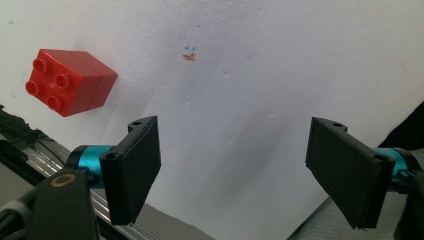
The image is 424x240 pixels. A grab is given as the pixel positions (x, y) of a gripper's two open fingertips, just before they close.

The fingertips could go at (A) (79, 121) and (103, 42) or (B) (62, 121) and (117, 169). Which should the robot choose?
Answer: A

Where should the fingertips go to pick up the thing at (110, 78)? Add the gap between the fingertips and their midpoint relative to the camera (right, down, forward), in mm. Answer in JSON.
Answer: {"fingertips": [[43, 47], [127, 113]], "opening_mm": 77, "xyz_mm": [-91, -29, 156]}

